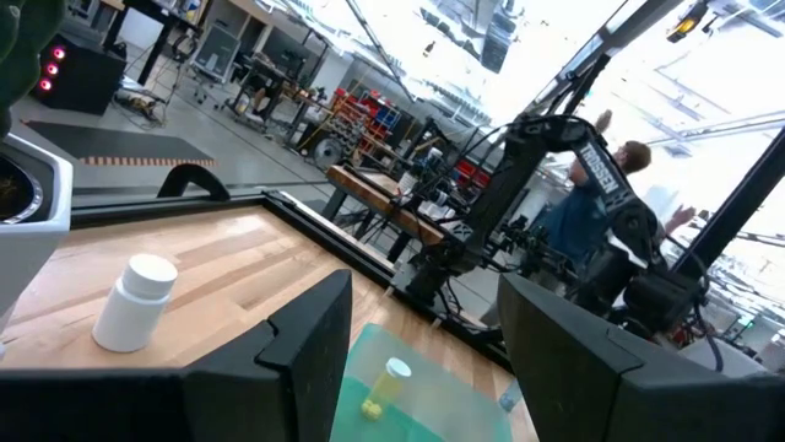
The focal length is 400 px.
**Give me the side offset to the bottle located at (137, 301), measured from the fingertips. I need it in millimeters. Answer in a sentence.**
Measured sideways from the fingers, the position of the bottle located at (137, 301) is 210 millimetres to the left.

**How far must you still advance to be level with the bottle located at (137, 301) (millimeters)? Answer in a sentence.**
Measured along the approach axis, the fingertips are short of the bottle located at (137, 301) by 168 millimetres.

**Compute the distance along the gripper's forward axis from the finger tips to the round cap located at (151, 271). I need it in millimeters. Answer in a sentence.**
The round cap located at (151, 271) lies ahead of the gripper tips, along the gripper axis, by 180 millimetres.

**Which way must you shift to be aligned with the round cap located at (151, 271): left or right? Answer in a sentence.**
Relative to my fingers, the round cap located at (151, 271) is on my left.

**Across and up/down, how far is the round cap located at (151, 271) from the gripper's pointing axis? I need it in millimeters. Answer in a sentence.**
The in-plane displacement from the gripper axis to the round cap located at (151, 271) amounts to 202 millimetres to the left and 85 millimetres down.

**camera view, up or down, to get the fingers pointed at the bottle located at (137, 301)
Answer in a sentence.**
In the gripper's camera frame, the direction toward the bottle located at (137, 301) is down.

